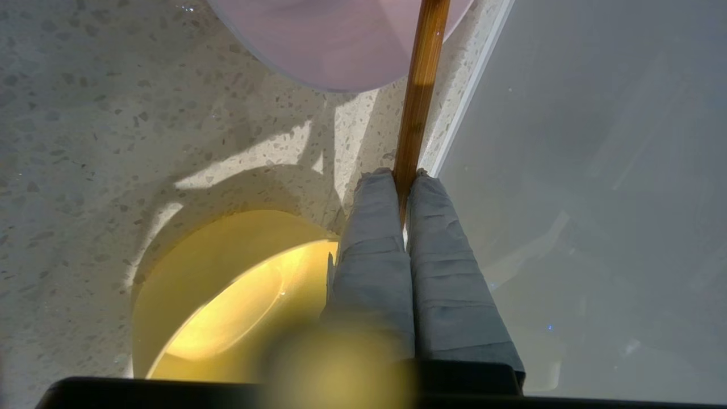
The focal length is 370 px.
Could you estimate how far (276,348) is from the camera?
0.227 metres

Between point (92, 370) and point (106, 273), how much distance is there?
0.180 ft

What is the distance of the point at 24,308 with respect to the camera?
0.134 metres

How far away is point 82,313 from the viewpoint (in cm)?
15.0

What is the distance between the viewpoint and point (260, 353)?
225mm

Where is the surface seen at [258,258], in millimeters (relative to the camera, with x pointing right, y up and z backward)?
(-41, -20, -140)

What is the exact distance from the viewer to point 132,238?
148 mm

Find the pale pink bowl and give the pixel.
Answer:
[330, 39]

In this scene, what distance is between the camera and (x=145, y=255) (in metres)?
0.155

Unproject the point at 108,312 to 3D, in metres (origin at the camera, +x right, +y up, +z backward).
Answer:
(-0.111, -0.046, -0.157)

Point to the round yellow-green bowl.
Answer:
(227, 295)

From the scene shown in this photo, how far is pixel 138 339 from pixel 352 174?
0.130 meters

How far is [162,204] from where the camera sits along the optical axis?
0.489 ft

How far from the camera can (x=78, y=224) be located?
0.132 meters

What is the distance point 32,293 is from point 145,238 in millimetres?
40
